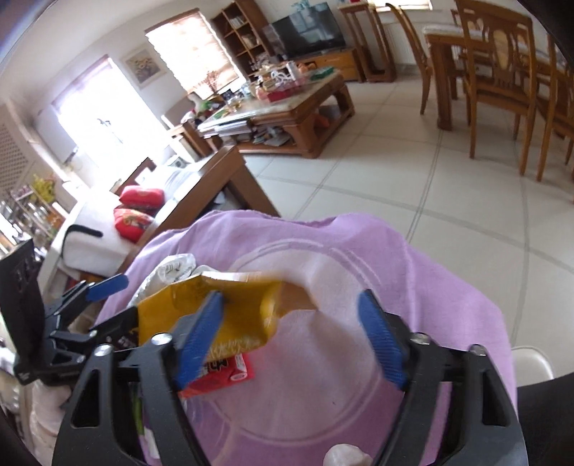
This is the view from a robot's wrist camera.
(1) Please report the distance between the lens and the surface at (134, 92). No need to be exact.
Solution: 217 cm
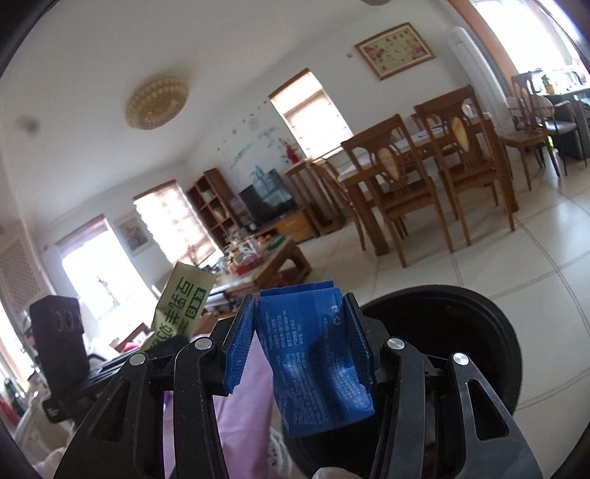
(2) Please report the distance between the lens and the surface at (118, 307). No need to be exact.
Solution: 276 cm
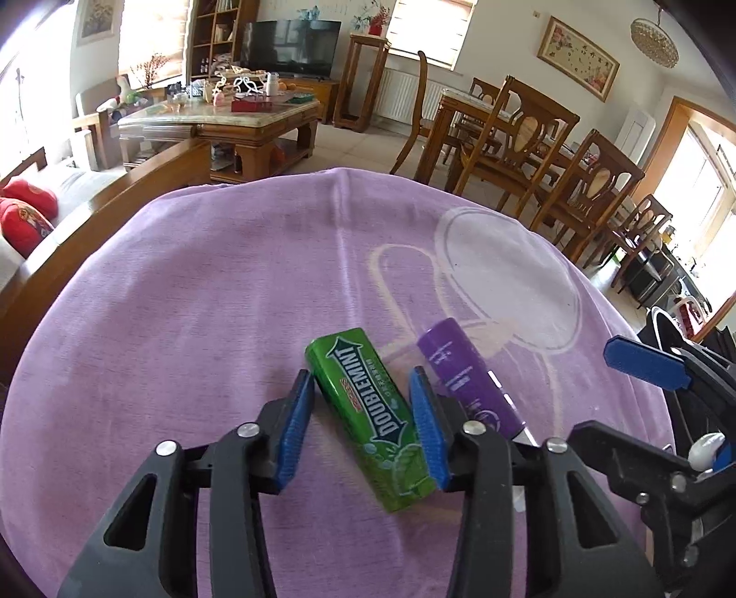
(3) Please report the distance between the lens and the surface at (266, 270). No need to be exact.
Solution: 17 cm
